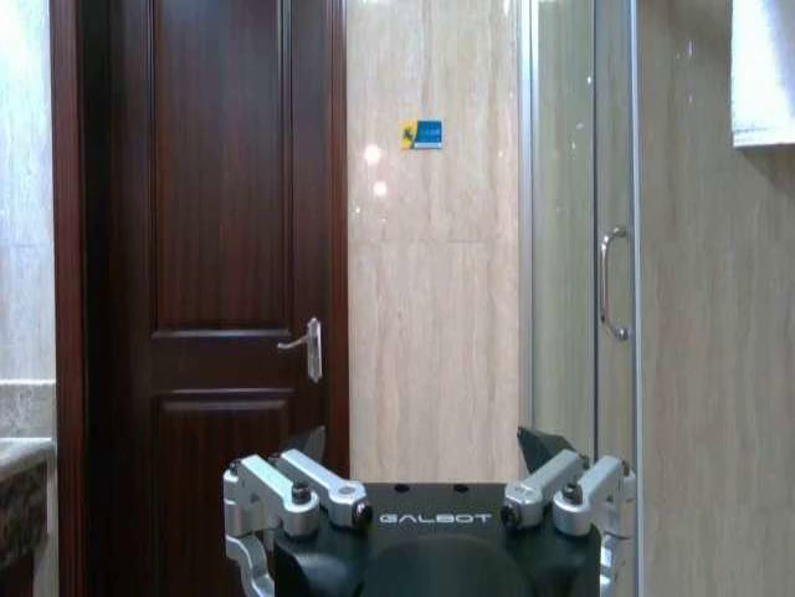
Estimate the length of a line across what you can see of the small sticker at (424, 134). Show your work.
True size: about 11.7 cm
Opposite edges: (403, 134), (442, 134)
Size in pixels = 442 - 403 = 39 px
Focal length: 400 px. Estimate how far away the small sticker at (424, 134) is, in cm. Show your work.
Distance = focal length * true size / size in pixels = 400 * 11.7 / 39 = 120.0 cm
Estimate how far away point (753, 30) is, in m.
0.557
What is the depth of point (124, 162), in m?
1.234
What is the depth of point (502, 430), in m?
1.189
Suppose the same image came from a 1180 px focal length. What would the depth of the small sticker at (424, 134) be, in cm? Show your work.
Distance = focal length * true size / size in pixels = 1180 * 11.7 / 39 = 354.0 cm
